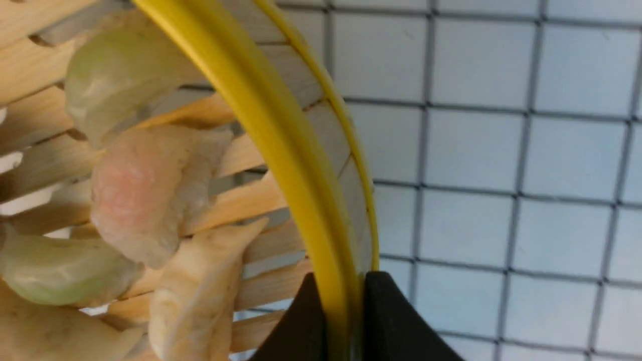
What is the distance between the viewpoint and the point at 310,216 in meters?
0.08

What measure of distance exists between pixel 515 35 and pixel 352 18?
76 mm

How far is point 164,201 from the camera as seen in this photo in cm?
13.4

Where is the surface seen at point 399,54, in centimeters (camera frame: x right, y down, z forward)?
(3.3, -6.4, 21.9)

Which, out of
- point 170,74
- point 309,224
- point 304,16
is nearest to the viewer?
point 309,224

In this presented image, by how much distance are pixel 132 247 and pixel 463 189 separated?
16.2 centimetres

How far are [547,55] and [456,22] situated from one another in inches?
1.77

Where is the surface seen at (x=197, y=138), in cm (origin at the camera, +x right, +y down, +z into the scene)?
(-3.9, -1.5, 13.2)

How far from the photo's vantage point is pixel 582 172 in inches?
8.91

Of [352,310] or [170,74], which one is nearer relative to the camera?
[352,310]

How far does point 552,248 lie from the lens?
0.24 metres

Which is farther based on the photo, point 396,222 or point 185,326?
point 396,222

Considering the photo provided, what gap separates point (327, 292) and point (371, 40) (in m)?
0.16

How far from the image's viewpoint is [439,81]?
221 mm

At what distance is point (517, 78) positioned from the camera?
0.712 feet

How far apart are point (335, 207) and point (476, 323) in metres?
0.20

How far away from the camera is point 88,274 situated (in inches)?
5.76

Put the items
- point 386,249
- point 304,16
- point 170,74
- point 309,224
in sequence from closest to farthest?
1. point 309,224
2. point 170,74
3. point 304,16
4. point 386,249

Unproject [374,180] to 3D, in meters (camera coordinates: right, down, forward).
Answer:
(0.023, -0.004, 0.237)

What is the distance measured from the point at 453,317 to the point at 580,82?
13.7cm

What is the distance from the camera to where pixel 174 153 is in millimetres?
131

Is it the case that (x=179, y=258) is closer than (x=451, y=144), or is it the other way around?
(x=179, y=258)

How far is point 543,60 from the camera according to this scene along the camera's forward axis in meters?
0.21
